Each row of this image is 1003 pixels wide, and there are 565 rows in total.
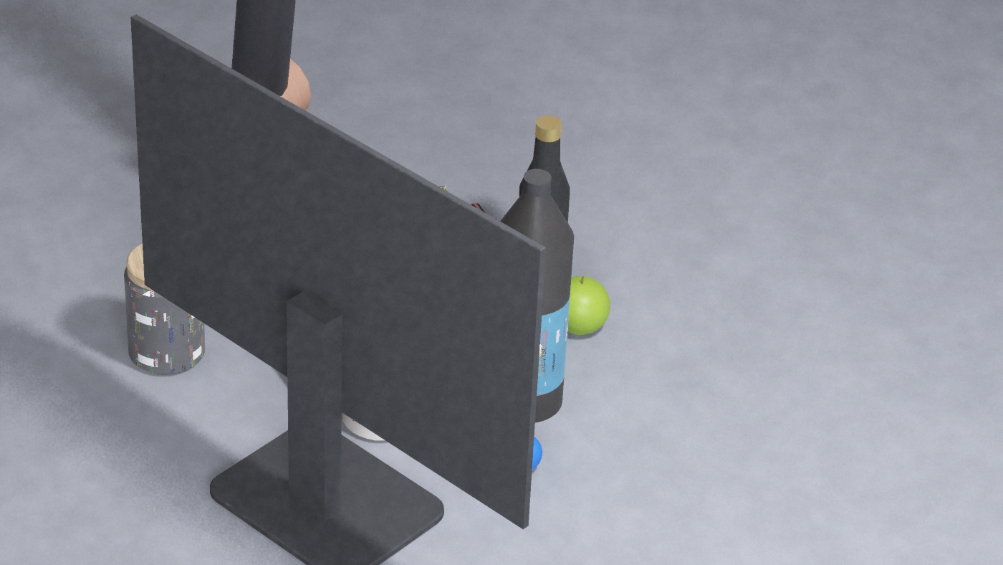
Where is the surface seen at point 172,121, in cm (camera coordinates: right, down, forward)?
(-34.3, -16.7, 275.6)

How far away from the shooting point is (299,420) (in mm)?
2790

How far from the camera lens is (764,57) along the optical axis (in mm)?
3633

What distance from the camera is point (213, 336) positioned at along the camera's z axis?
122.17 inches

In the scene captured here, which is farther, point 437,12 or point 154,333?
point 437,12

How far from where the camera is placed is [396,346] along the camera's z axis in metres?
2.66

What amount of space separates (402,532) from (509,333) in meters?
0.40

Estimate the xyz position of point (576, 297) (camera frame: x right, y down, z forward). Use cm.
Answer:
(8.7, 1.8, 309.3)

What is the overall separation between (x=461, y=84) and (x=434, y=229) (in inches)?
40.98

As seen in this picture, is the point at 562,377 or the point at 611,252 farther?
the point at 611,252

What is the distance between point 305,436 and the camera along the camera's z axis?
279.6cm

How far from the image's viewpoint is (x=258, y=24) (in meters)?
3.07

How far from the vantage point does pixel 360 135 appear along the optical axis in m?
3.44

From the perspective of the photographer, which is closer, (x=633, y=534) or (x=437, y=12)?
(x=633, y=534)

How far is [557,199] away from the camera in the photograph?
10.201ft

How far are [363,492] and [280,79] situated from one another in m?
0.54

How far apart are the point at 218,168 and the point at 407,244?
0.892ft
